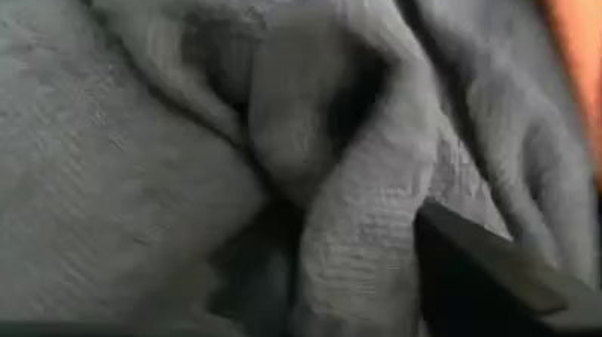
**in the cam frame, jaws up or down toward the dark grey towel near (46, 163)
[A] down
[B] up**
[B]

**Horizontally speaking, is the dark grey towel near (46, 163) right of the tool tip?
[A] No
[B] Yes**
[A]

